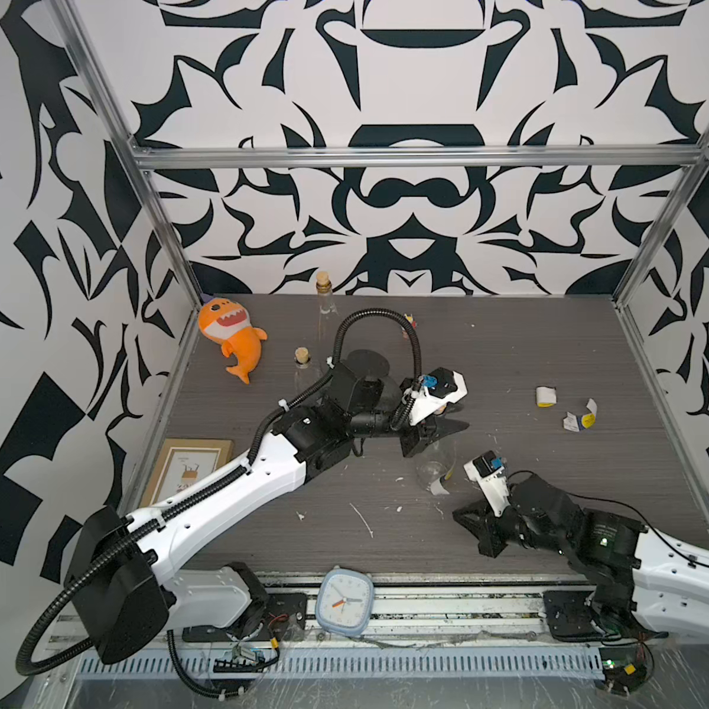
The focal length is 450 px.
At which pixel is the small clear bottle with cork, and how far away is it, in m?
(302, 355), 0.765 m
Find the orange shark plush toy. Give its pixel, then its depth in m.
(237, 338), 1.061 m
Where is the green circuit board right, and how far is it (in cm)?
(624, 669), 71.9 cm
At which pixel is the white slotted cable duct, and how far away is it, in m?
(504, 663), 0.721 m
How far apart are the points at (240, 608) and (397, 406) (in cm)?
35.5
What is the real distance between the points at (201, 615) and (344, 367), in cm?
35.7
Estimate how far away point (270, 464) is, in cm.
50.2
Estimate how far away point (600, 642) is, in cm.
68.3
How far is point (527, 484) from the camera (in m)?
0.618
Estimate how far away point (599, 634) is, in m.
0.735
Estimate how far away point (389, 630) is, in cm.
74.7
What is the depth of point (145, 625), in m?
0.415
